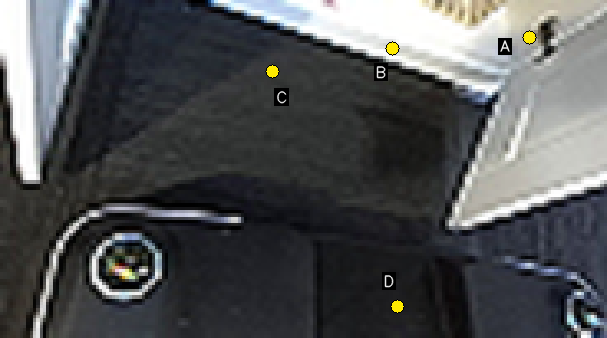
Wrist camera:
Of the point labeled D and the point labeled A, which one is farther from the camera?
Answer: point labeled A
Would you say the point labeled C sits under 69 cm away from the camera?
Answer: no
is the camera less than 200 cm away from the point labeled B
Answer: yes
